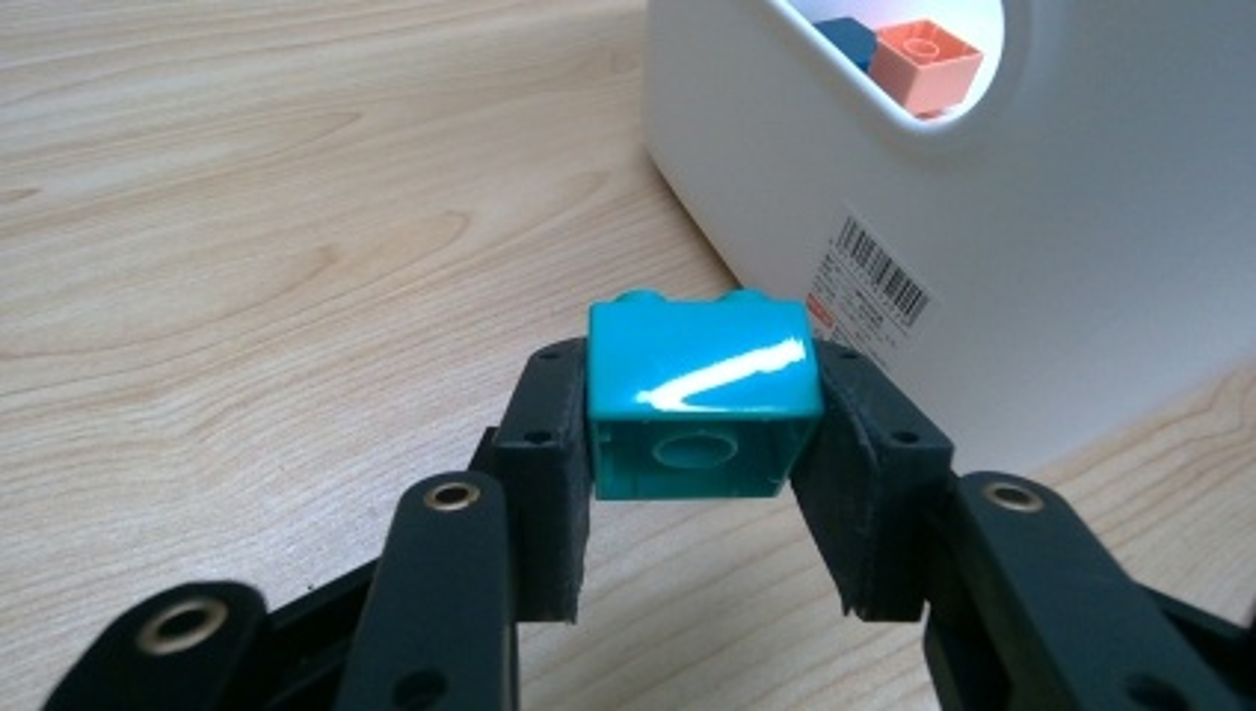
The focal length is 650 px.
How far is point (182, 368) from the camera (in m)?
0.168
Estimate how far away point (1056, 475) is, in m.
0.175
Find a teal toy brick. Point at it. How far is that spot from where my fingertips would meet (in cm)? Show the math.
Where the fingertips would meet: pixel (683, 399), depth ≈ 11.4 cm
Teal toy brick: pixel (703, 407), depth ≈ 8.7 cm
Forward = object depth - fingertip depth = 8.7 - 11.4 = -2.7 cm
Right of the fingertips ≈ 0.1 cm
Down from the fingertips ≈ -0.1 cm
Straight-line distance = sqrt(forward^2 + right^2 + down^2) = sqrt((-2.7)^2 + 0.1^2 + (-0.1)^2) = 2.7 cm
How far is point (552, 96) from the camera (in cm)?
24.5
